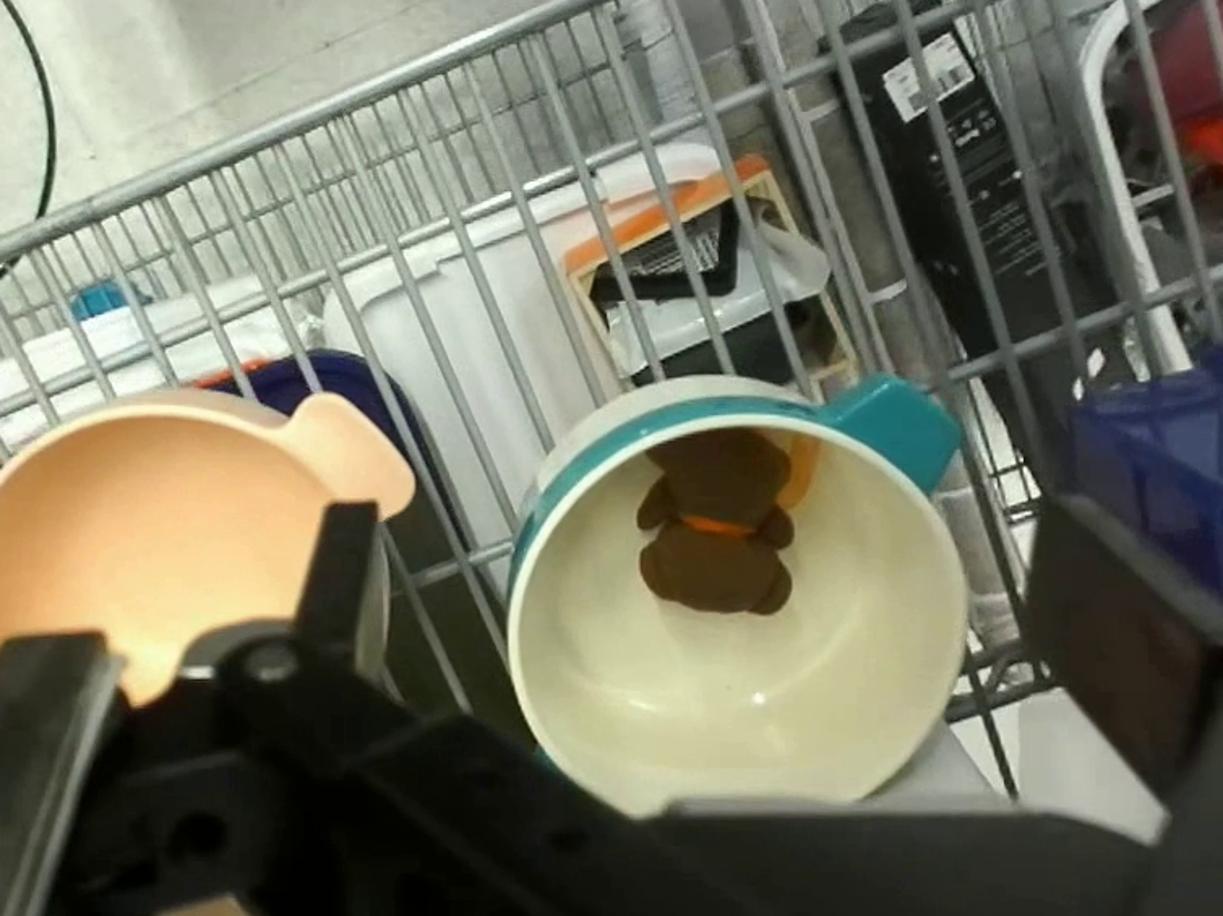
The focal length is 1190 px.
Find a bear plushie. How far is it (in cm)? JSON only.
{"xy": [712, 566], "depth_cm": 34.9}
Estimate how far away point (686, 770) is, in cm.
35.8
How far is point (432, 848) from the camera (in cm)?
8.6
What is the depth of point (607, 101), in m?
0.936
